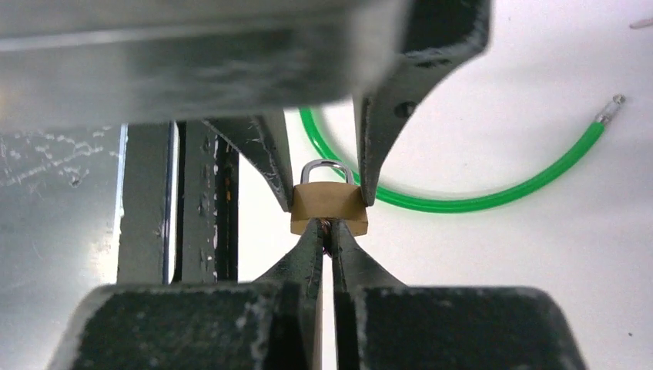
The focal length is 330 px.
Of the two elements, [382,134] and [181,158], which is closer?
[382,134]

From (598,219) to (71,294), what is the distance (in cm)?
53.4

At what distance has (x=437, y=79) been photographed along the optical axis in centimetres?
8.7

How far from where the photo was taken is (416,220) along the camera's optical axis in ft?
1.01

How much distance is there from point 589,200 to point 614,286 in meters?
0.07

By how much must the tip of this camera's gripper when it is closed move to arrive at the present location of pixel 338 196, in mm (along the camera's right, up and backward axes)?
(5, 12, -15)

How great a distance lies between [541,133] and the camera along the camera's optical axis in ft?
0.99

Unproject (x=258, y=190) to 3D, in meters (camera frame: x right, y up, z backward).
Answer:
(-0.075, -0.005, -0.351)

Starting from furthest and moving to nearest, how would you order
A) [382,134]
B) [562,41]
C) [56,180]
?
[56,180] → [562,41] → [382,134]

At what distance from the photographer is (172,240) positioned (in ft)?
1.17

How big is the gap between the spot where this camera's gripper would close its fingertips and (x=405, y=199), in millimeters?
173

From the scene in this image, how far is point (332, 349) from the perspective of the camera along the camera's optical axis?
11.90 inches

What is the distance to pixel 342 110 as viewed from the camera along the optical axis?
1.139 ft

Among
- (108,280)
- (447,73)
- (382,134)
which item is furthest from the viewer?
(108,280)

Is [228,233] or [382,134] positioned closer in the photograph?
[382,134]

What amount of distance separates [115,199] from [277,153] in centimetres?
33.8

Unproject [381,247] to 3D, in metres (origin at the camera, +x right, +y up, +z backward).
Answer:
(0.049, -0.058, -0.312)

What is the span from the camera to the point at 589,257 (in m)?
0.27

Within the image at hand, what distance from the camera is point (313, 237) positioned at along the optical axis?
11.7 cm

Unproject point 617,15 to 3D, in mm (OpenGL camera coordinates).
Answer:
(268, 158, -307)

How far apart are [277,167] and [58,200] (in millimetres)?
403

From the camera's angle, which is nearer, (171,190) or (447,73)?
(447,73)

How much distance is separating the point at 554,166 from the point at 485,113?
0.08 metres

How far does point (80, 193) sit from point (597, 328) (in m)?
0.54

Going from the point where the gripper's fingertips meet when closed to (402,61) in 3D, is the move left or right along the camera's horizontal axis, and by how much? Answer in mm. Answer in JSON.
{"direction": "right", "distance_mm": 17}

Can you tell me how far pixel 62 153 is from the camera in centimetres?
41.0

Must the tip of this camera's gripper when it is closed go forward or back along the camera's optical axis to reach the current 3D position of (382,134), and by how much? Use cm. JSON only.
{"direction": "back", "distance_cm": 3.1}
